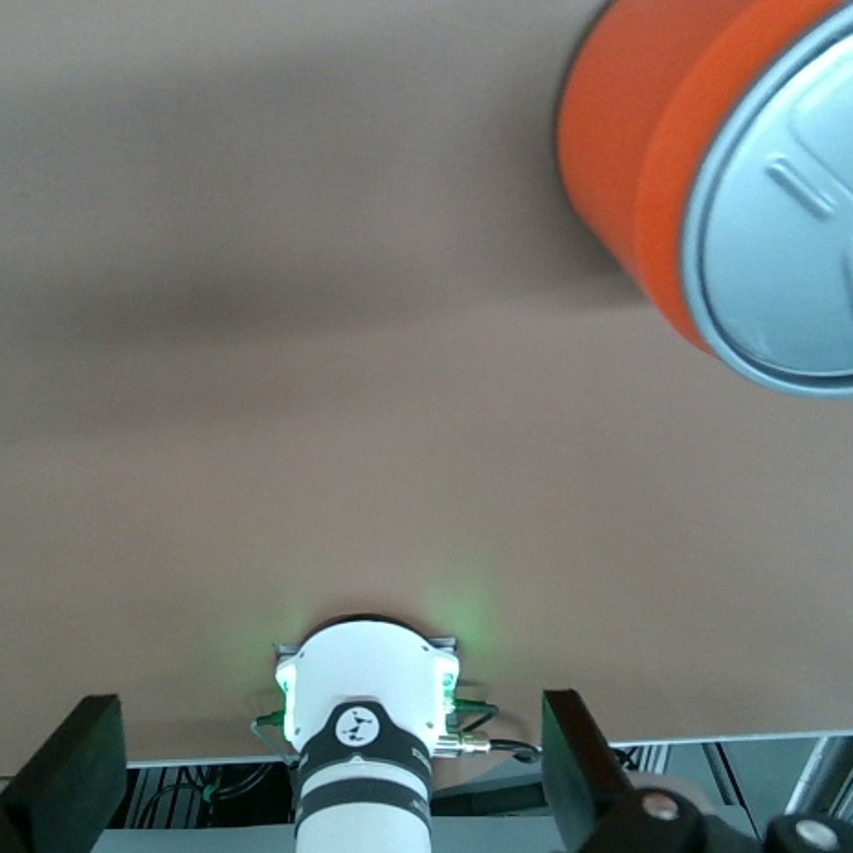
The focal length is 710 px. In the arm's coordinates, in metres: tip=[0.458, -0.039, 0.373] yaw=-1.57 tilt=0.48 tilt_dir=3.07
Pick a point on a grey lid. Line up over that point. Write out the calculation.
Grey lid: pixel (822, 243)
Going straight down, the gripper lands at: (377, 215)
Gap right in the picture: about 0.180 m
Gap up in the picture: about 0.050 m (measured parallel to the ground, though from here the point appears below the landing spot)
Picture right, in the arm's axes = (cos(yaw), sin(yaw)) = (cos(-1.57), sin(-1.57)) = (0.001, -1.000)
Picture up, in the arm's axes = (-sin(yaw), cos(yaw)) = (1.000, 0.001)
Move = gap right * picture right + gap up * picture up = 0.180 * (0.001, -1.000) + 0.050 * (1.000, 0.001) = (0.050, -0.180) m
Target = tip + move = (0.458, -0.039) + (0.050, -0.180) = (0.508, -0.219) m
Distance to move = sqrt(0.050^2 + (-0.180)^2) = 0.187 m
Already lined up (within 0.02 m)? 0.187 >= 0.02, so no
